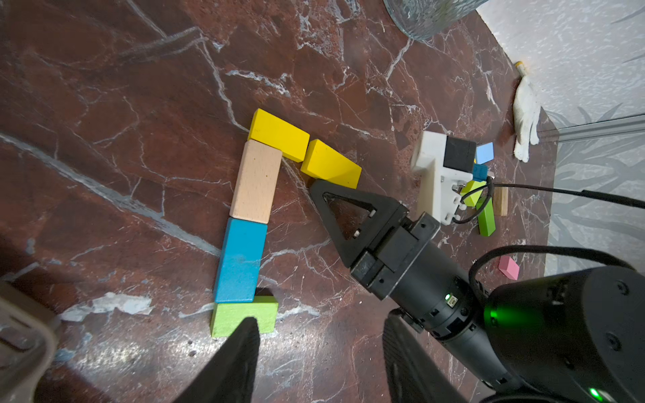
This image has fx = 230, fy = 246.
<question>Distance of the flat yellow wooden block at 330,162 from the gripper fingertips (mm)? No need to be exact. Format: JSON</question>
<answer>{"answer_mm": 151}</answer>
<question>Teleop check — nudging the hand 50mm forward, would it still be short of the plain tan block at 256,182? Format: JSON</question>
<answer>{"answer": true}</answer>
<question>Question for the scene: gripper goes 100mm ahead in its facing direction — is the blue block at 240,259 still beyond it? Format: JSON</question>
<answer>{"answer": false}</answer>
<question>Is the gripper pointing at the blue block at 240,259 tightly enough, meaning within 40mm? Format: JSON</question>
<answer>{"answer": false}</answer>
